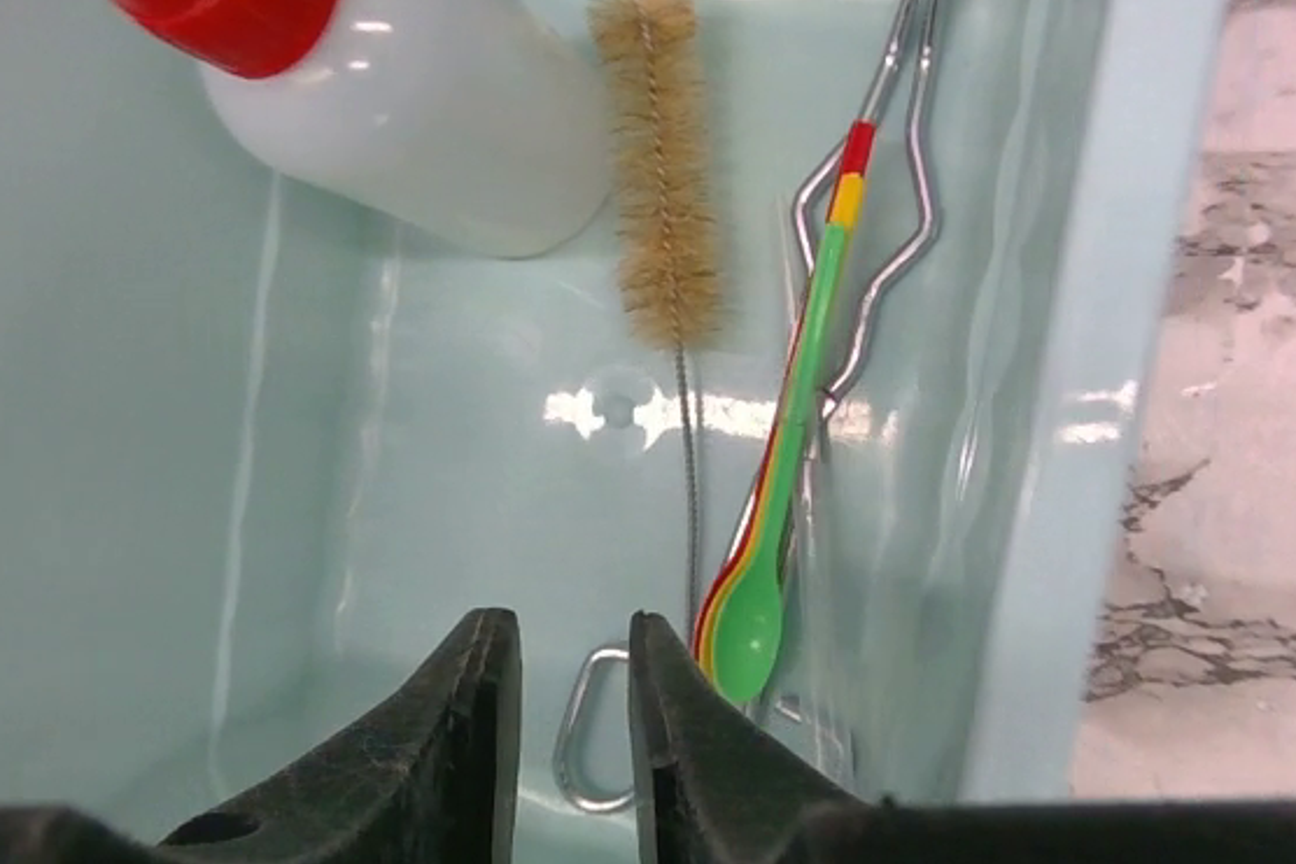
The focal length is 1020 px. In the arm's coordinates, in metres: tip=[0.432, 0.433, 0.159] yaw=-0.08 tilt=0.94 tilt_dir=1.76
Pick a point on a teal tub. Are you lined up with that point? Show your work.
Teal tub: pixel (227, 432)
Going straight down, the gripper lands at: (746, 587)
Offset right in the image ≈ -0.128 m
Offset up in the image ≈ 0.042 m
Image right, in the arm's axes = (cos(yaw), sin(yaw)) = (cos(-0.08), sin(-0.08)) = (0.997, -0.080)
Image up, in the arm's axes = (-sin(yaw), cos(yaw)) = (0.080, 0.997)
Move = offset right × image right + offset up × image up = -0.128 × (0.997, -0.080) + 0.042 × (0.080, 0.997) = (-0.124, 0.052) m
New position = tip + move = (0.432, 0.433) + (-0.124, 0.052) = (0.308, 0.485) m
Distance to move = √((-0.124)² + 0.052²) = 0.134 m
Lined up (within 0.02 m)? 0.134 ≥ 0.02, so no
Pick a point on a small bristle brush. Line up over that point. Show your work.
Small bristle brush: pixel (639, 17)
Going straight down, the gripper lands at: (746, 587)
Offset right in the image ≈ -0.020 m
Offset up in the image ≈ 0.141 m
Image right, in the arm's axes = (cos(yaw), sin(yaw)) = (cos(-0.08), sin(-0.08)) = (0.997, -0.080)
Image up, in the arm's axes = (-sin(yaw), cos(yaw)) = (0.080, 0.997)
Move = offset right × image right + offset up × image up = -0.020 × (0.997, -0.080) + 0.141 × (0.080, 0.997) = (-0.009, 0.142) m
New position = tip + move = (0.432, 0.433) + (-0.009, 0.142) = (0.423, 0.575) m
Distance to move = √((-0.009)² + 0.142²) = 0.142 m
Lined up already (within 0.02 m)? 0.142 ≥ 0.02, so no
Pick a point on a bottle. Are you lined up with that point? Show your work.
Bottle: pixel (406, 94)
Going straight down, the gripper lands at: (746, 587)
Offset right in the image ≈ -0.043 m
Offset up in the image ≈ 0.098 m
Image right, in the arm's axes = (cos(yaw), sin(yaw)) = (cos(-0.08), sin(-0.08)) = (0.997, -0.080)
Image up, in the arm's axes = (-sin(yaw), cos(yaw)) = (0.080, 0.997)
Move = offset right × image right + offset up × image up = -0.043 × (0.997, -0.080) + 0.098 × (0.080, 0.997) = (-0.035, 0.101) m
New position = tip + move = (0.432, 0.433) + (-0.035, 0.101) = (0.397, 0.534) m
Distance to move = √((-0.035)² + 0.101²) = 0.107 m
Lined up (within 0.02 m)? 0.107 ≥ 0.02, so no
